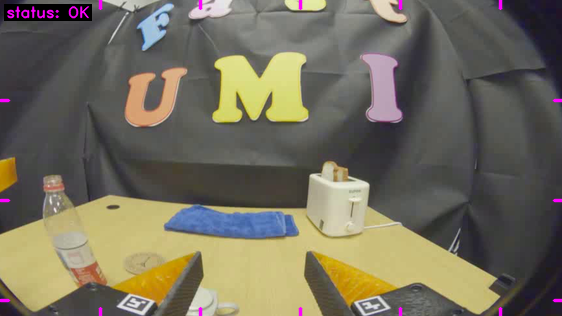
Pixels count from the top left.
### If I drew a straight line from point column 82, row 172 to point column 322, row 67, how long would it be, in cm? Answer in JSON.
{"answer_cm": 110.5}

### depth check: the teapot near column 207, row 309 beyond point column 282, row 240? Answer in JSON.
{"answer": false}

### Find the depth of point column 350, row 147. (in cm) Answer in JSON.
{"answer_cm": 72.8}

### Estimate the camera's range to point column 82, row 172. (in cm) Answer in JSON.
{"answer_cm": 62.8}

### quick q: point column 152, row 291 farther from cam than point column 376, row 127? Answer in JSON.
{"answer": false}

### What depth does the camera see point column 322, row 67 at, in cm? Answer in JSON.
{"answer_cm": 72.3}

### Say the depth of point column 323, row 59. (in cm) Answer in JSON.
{"answer_cm": 72.2}

